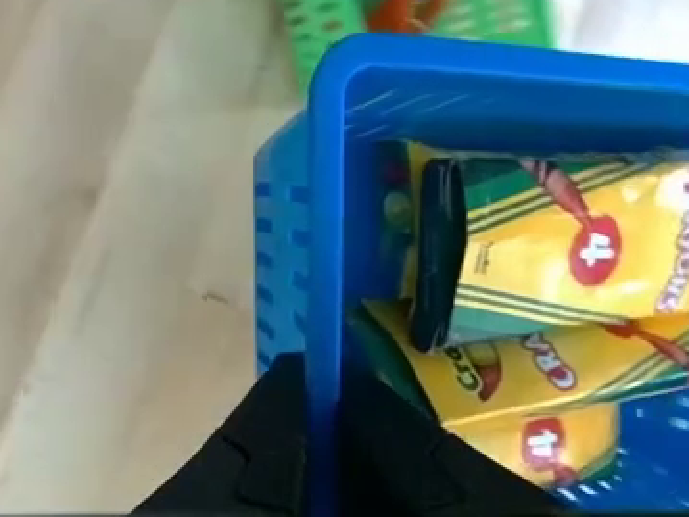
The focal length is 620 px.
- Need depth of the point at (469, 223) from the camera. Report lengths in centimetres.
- 12.8 centimetres
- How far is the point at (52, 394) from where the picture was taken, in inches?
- 8.9 inches
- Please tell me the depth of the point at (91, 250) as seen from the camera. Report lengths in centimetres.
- 22.9 centimetres
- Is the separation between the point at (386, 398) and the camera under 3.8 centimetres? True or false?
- false
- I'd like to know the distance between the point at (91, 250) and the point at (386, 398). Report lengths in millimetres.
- 177 millimetres
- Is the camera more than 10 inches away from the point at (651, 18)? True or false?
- true
